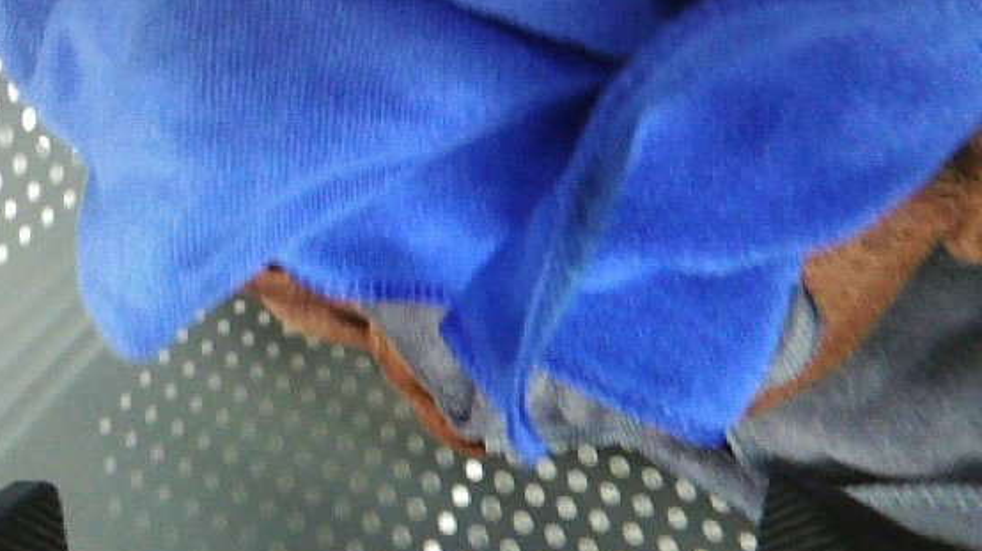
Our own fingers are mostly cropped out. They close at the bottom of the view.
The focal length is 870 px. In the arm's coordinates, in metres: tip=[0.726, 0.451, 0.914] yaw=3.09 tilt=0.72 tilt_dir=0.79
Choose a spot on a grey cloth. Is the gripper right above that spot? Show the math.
Grey cloth: at (896, 422)
Going straight down, the gripper lands at: (512, 378)
Offset right in the image ≈ 0.069 m
Offset up in the image ≈ -0.055 m
Image right, in the arm's axes = (cos(yaw), sin(yaw)) = (cos(3.09), sin(3.09)) = (-0.999, 0.052)
Image up, in the arm's axes = (-sin(yaw), cos(yaw)) = (-0.052, -0.999)
Move = offset right × image right + offset up × image up = 0.069 × (-0.999, 0.052) + (-0.055) × (-0.052, -0.999) = (-0.066, 0.059) m
Goal = tip + move = (0.726, 0.451) + (-0.066, 0.059) = (0.660, 0.510) m
Length of the move = √((-0.066)² + 0.059²) = 0.089 m
Lined up (within 0.02 m)? 0.089 ≥ 0.02, so no
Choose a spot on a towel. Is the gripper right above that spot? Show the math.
Towel: at (433, 139)
Going straight down, the gripper lands at: (512, 378)
Offset right in the image ≈ -0.033 m
Offset up in the image ≈ 0.012 m
Image right, in the arm's axes = (cos(yaw), sin(yaw)) = (cos(3.09), sin(3.09)) = (-0.999, 0.052)
Image up, in the arm's axes = (-sin(yaw), cos(yaw)) = (-0.052, -0.999)
Move = offset right × image right + offset up × image up = -0.033 × (-0.999, 0.052) + 0.012 × (-0.052, -0.999) = (0.032, -0.014) m
Goal = tip + move = (0.726, 0.451) + (0.032, -0.014) = (0.758, 0.437) m
Length of the move = √(0.032² + (-0.014)²) = 0.035 m
Lined up (within 0.02 m)? 0.035 ≥ 0.02, so no
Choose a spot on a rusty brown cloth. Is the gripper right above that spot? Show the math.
Rusty brown cloth: at (896, 264)
Going straight down, the gripper lands at: (512, 378)
Offset right in the image ≈ 0.052 m
Offset up in the image ≈ -0.018 m (measured parallel to the ground, though from here the point appears above the landing spot)
Image right, in the arm's axes = (cos(yaw), sin(yaw)) = (cos(3.09), sin(3.09)) = (-0.999, 0.052)
Image up, in the arm's axes = (-sin(yaw), cos(yaw)) = (-0.052, -0.999)
Move = offset right × image right + offset up × image up = 0.052 × (-0.999, 0.052) + (-0.018) × (-0.052, -0.999) = (-0.051, 0.021) m
Goal = tip + move = (0.726, 0.451) + (-0.051, 0.021) = (0.675, 0.472) m
Length of the move = √((-0.051)² + 0.021²) = 0.055 m
Lined up (within 0.02 m)? 0.055 ≥ 0.02, so no
